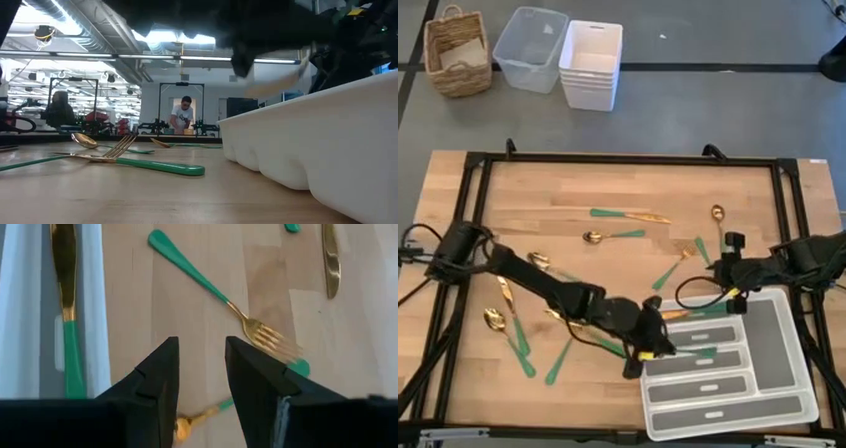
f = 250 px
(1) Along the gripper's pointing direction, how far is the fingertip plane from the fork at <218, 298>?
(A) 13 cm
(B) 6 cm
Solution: (A)
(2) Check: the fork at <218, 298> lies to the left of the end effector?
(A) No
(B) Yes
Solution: (A)
